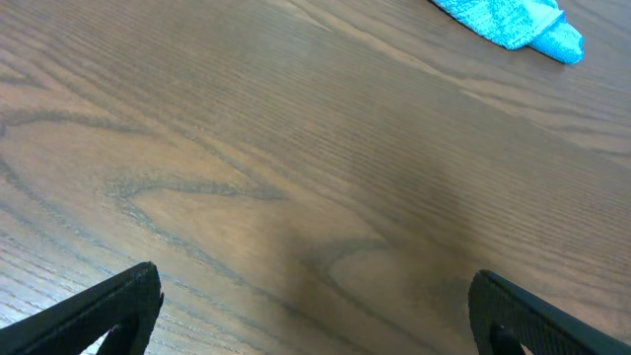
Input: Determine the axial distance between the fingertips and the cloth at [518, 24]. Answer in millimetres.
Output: 312
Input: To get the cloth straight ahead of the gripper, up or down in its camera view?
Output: up
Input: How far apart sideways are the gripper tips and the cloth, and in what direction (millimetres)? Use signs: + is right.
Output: +221
